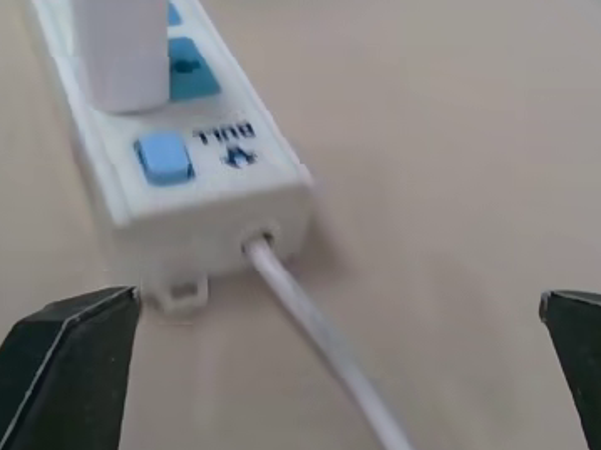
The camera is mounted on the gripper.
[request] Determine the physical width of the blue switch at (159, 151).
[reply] ~1.3 centimetres
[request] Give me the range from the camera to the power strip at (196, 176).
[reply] ~17.7 centimetres
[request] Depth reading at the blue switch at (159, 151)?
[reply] ~17.6 centimetres
